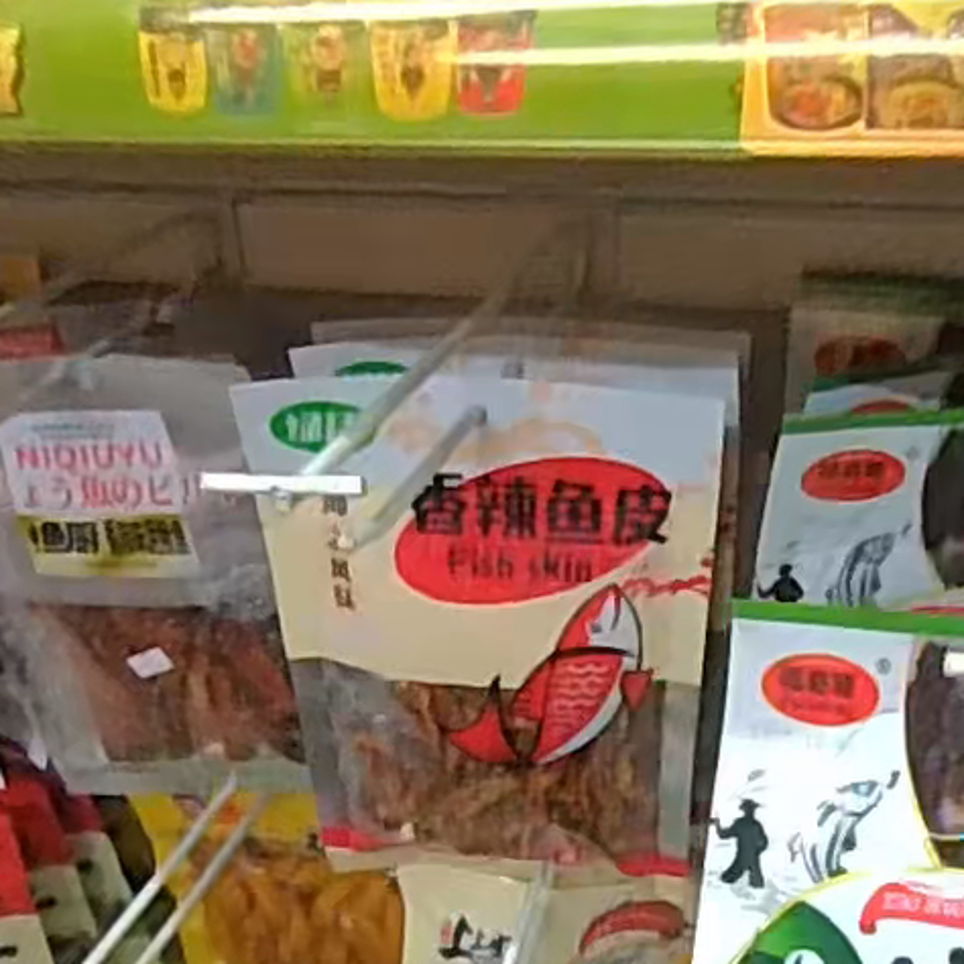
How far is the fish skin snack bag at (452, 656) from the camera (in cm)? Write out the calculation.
Endpoints: (480, 371), (480, 859)
Actual span ≈ 19.5 cm
Apparent span = 859 − 371 = 488 px
Focal length ≈ 1250 px
Depth = focal length × actual span ÷ apparent span = 1250 × 19.5 ÷ 488 = 49.9 cm
